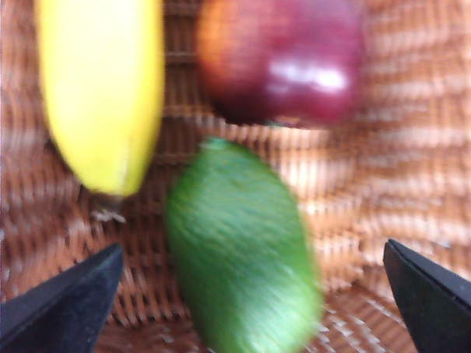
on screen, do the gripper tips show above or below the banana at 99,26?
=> Below
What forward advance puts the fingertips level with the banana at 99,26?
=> 2.1 cm
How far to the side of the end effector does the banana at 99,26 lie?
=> Left by 5.3 cm
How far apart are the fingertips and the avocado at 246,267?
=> 1.1 cm
